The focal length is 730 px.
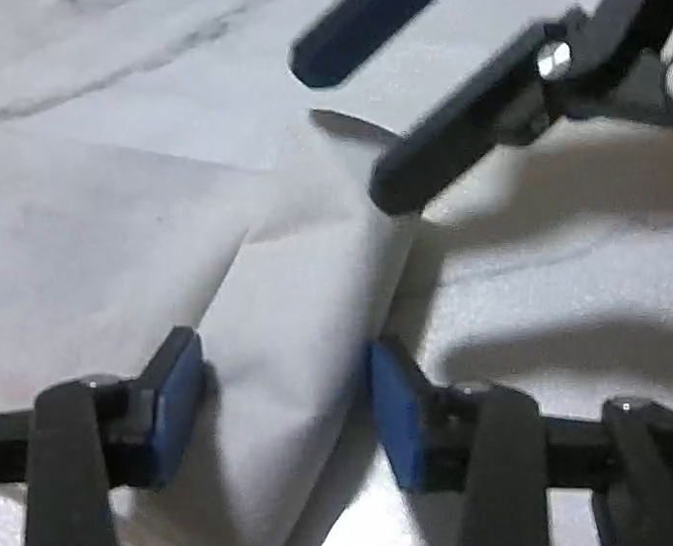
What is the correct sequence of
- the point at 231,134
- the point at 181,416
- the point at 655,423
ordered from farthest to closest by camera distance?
1. the point at 231,134
2. the point at 181,416
3. the point at 655,423

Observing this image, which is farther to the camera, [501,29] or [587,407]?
[501,29]

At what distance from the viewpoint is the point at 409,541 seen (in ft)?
0.52

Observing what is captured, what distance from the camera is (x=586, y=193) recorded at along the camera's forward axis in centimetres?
23.1

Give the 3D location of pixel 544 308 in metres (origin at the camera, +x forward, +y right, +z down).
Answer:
(0.200, 0.059, 0.011)

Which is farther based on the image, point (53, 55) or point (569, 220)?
point (53, 55)

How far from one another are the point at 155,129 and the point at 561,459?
0.24 meters

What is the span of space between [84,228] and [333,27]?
0.319ft

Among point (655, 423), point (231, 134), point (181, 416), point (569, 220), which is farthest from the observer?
point (231, 134)

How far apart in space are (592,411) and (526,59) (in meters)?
0.09

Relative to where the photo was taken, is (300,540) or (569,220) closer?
(300,540)

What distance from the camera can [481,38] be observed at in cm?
31.3

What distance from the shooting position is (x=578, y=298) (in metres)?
0.20

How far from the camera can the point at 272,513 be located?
145 millimetres

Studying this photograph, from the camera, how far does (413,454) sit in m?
0.11

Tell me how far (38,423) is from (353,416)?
0.10m

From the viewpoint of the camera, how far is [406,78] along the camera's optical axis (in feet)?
0.97

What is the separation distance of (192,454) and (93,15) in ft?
1.16

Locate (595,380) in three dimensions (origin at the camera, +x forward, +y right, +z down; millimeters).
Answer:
(180, 68, 29)

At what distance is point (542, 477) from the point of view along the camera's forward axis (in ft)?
0.27

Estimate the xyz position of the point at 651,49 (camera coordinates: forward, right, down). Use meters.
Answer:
(0.117, 0.058, -0.039)

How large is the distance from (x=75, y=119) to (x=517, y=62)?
0.821 ft

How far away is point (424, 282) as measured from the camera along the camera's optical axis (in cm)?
21.5
